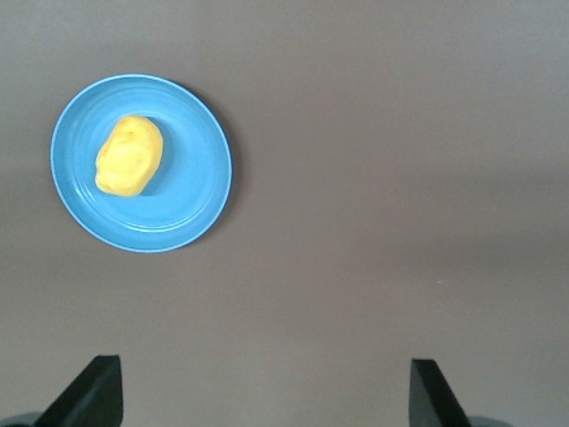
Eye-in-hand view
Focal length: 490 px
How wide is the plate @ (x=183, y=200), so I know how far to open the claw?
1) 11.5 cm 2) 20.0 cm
2
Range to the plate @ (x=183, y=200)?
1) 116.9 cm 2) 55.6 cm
2
